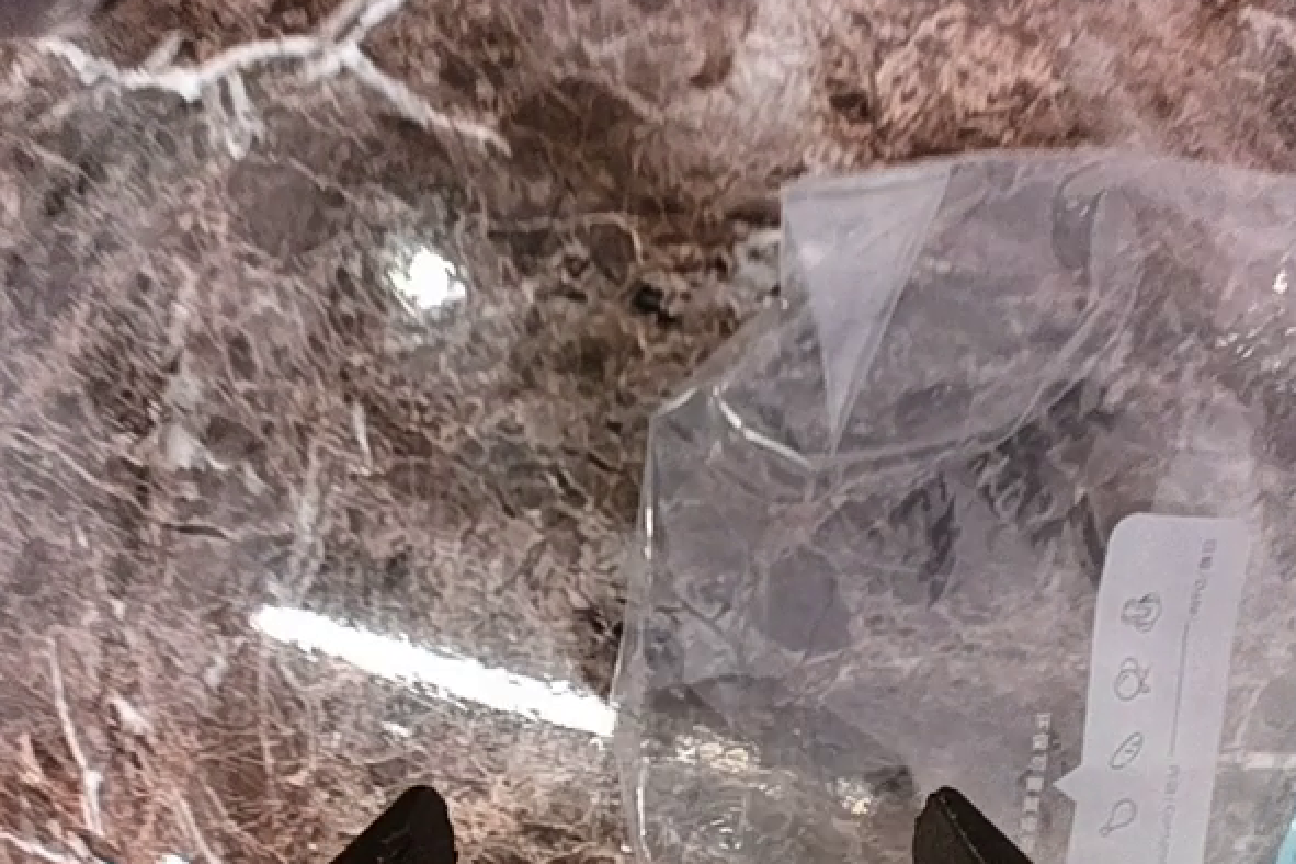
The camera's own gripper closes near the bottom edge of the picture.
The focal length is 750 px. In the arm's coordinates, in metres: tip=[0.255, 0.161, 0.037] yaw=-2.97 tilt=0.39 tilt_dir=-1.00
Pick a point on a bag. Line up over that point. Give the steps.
Bag: at (1020, 520)
Going straight down, the gripper lands at: (711, 739)
Offset right in the picture ~ 0.049 m
Offset up in the picture ~ 0.039 m
Picture right, in the arm's axes = (cos(yaw), sin(yaw)) = (cos(-2.97), sin(-2.97)) = (-0.985, -0.171)
Picture up, in the arm's axes = (-sin(yaw), cos(yaw)) = (0.171, -0.985)
Move = offset right * picture right + offset up * picture up = 0.049 * (-0.985, -0.171) + 0.039 * (0.171, -0.985) = (-0.042, -0.047) m
Goal = tip + move = (0.255, 0.161) + (-0.042, -0.047) = (0.213, 0.114) m
Length of the move = sqrt((-0.042)**2 + (-0.047)**2) = 0.063 m
Lined up to begin with (within 0.02 m)? 0.063 >= 0.02, so no
